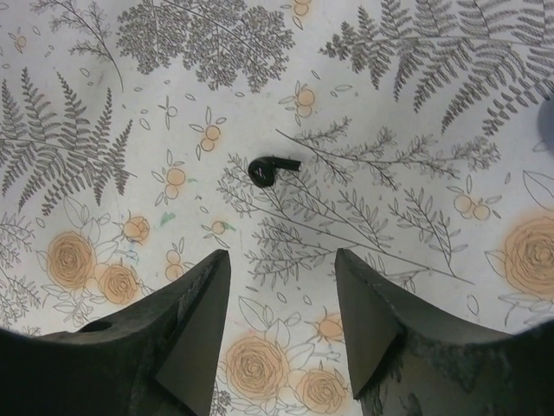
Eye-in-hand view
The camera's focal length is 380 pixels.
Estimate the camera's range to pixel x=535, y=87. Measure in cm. 19.0
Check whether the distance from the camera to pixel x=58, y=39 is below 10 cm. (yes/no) no
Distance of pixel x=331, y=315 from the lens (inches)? 8.5
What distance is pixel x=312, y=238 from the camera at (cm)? 21.8
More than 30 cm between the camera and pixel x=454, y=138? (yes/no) no
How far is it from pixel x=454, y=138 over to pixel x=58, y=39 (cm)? 26.7
